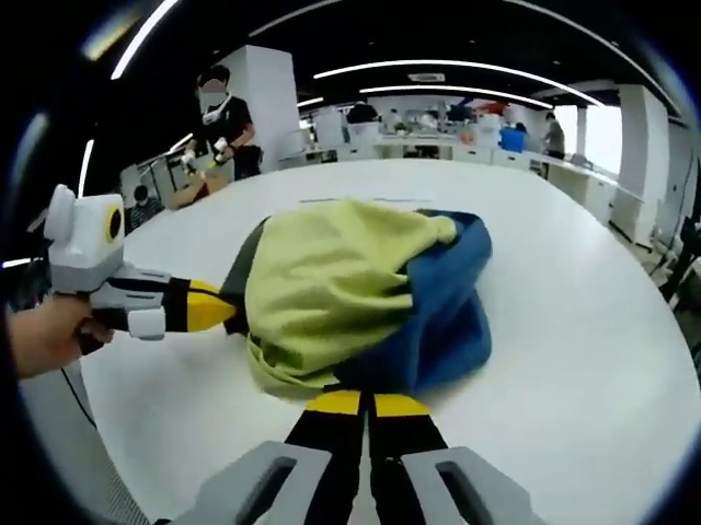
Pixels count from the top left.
distance the person at (225,115) to the garment at (328,279): 159.7 centimetres
point (432,133) distance to camera: 456.5 centimetres
farther target (the person at (225,115), the garment at (328,279)): the person
distance camera to point (222,153): 106.3 centimetres
viewer distance to point (331,235): 17.0 centimetres
point (376,86) to point (295,273) straight line: 677.1 centimetres
Distance (point (331,235), point (199,329)): 12.7 centimetres
camera depth of point (295,273): 15.8 centimetres
